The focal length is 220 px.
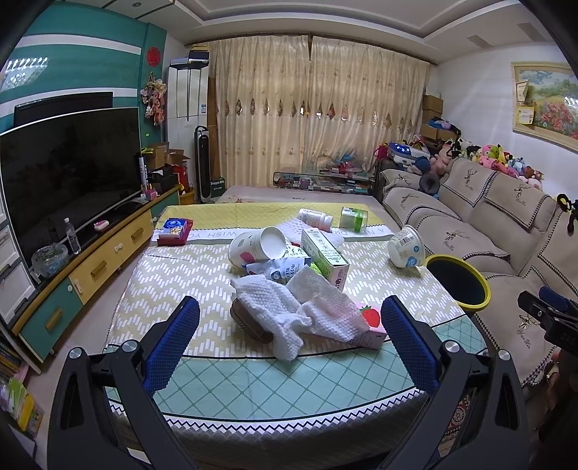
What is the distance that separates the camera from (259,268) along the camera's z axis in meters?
0.35

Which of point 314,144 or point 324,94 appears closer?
point 324,94

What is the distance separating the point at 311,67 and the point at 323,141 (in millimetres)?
1091

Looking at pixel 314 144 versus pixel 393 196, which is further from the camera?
pixel 314 144

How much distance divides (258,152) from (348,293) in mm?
2876

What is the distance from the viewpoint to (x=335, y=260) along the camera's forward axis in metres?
0.33

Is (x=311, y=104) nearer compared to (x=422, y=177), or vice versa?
(x=422, y=177)

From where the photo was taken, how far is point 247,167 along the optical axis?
2985mm

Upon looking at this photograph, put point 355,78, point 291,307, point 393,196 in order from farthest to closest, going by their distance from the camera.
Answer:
point 355,78 > point 393,196 > point 291,307

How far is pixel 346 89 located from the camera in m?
2.41

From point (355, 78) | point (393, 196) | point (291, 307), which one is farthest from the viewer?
point (355, 78)

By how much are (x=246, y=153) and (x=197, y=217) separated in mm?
2592

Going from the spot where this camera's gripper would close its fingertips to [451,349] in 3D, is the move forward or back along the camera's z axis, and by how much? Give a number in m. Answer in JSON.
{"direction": "back", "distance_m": 0.074}

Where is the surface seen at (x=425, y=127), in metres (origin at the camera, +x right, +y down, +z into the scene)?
(1.783, -1.421, 2.182)

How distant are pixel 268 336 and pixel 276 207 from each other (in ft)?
1.43

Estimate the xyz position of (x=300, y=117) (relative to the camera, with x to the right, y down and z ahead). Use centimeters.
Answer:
(19.1, -164.5, 269.8)

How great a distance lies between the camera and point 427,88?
2148mm

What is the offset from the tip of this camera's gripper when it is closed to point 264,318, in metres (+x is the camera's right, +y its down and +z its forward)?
(-0.025, 0.058, 0.117)

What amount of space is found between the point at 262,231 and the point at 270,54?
3.06 metres

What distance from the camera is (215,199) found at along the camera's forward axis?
2.59m

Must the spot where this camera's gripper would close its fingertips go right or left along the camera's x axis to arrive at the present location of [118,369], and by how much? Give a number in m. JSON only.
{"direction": "left", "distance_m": 0.055}

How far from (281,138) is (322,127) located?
0.58 m

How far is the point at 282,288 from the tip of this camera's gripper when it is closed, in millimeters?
166

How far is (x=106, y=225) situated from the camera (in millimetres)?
1212

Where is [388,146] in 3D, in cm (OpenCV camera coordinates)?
(129.8, -117.2, 246.3)

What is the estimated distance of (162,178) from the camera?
188.2 centimetres

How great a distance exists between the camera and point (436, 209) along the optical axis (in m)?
1.59
